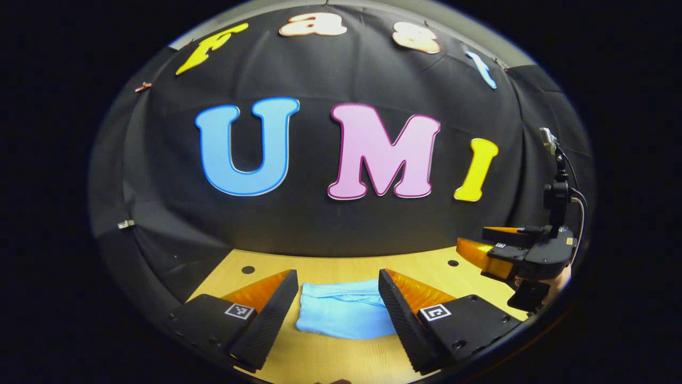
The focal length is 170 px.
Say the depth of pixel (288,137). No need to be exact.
It's about 433 mm away.
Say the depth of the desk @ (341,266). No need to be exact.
It's about 609 mm away.
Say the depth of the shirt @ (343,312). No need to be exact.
It's about 374 mm away.
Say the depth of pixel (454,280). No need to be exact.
It's about 471 mm away.
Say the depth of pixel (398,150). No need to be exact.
It's about 475 mm away.
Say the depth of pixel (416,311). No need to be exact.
It's about 69 mm away.
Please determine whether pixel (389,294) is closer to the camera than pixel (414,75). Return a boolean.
True
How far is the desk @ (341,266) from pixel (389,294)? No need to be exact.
The distance is about 555 mm.
